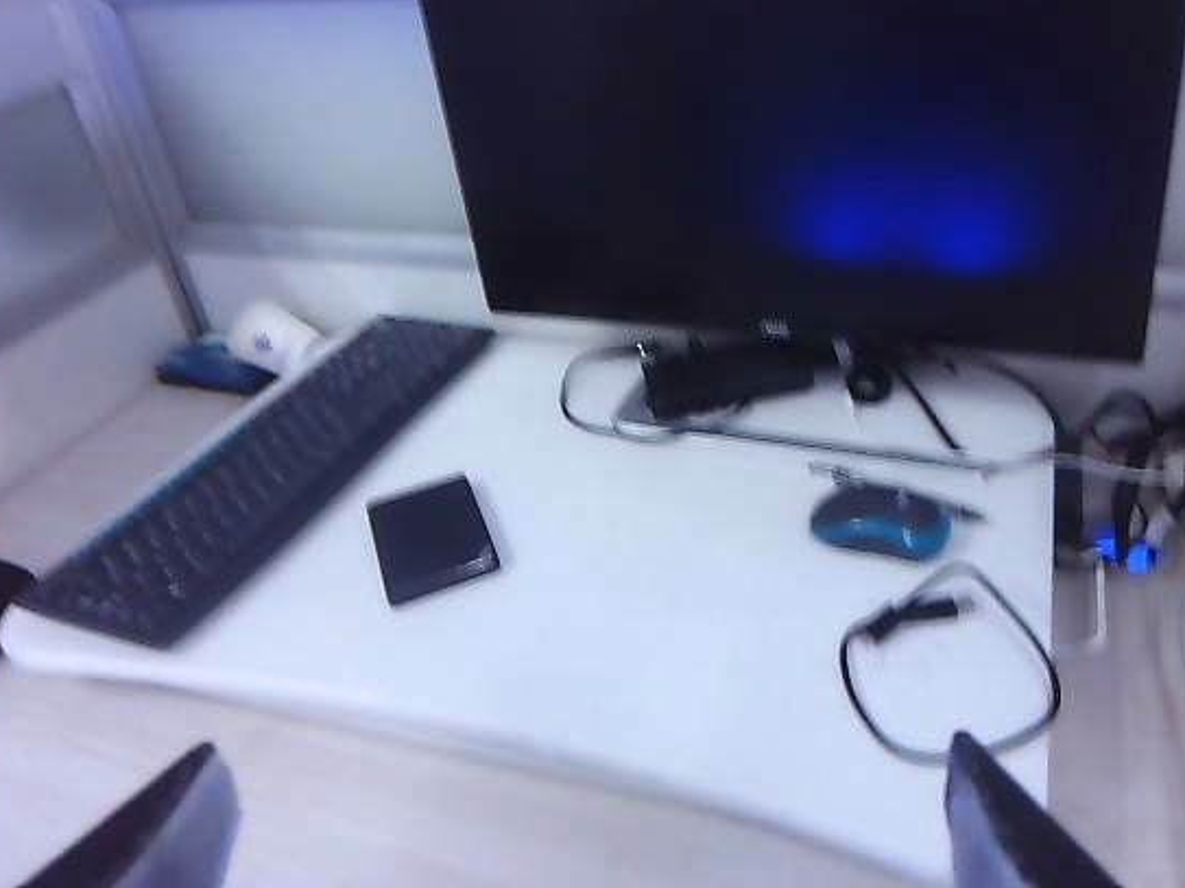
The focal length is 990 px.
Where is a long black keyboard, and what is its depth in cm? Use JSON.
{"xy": [262, 474], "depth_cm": 81.4}
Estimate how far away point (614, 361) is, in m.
0.960
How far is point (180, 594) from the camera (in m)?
0.701
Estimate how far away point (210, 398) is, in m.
1.070
